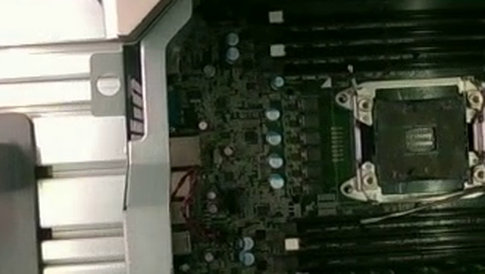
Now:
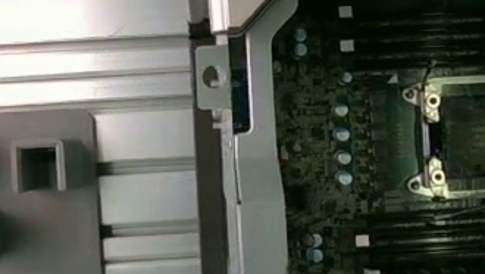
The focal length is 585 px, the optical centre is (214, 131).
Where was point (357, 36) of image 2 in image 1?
[289, 40]
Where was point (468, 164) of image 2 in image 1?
[400, 168]
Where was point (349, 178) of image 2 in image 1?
[280, 182]
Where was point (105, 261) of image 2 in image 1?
[43, 264]
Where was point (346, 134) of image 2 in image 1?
[277, 138]
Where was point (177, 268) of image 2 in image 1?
[114, 271]
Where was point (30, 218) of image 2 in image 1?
out of view
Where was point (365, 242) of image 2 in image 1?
[294, 245]
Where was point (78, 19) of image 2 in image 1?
[17, 24]
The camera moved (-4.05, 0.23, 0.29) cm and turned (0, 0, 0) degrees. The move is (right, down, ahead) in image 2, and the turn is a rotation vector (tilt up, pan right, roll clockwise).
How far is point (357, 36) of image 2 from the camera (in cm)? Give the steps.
Same point in image 1: (289, 40)
Lens distortion: small
With the camera's turn undone = (289, 40) rotated by (0, 0, 0) degrees = (289, 40)
Shift in x = 289 - 357 = -68 px
Pixels from centre = 289 - 214 = 75 px
Depth = (focal length * move right - pixels from centre * move ahead) / shift = (585 * (-4.05) - 75 * 0.29) / (-68) = (-2369.25 - 21.75) / (-68) = -2391 / (-68) = 35.2 cm
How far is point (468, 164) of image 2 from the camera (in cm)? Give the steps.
Same point in image 1: (400, 168)
Lens distortion: small
With the camera's turn undone = (400, 168) rotated by (0, 0, 0) degrees = (400, 168)
Shift in x = 400 - 468 = -68 px
Pixels from centre = 400 - 214 = 186 px
Depth = (focal length * move right - pixels from centre * move ahead) / shift = (585 * (-4.05) - 186 * 0.29) / (-68) = (-2369.25 - 53.94) / (-68) = -2423.19 / (-68) = 35.6 cm
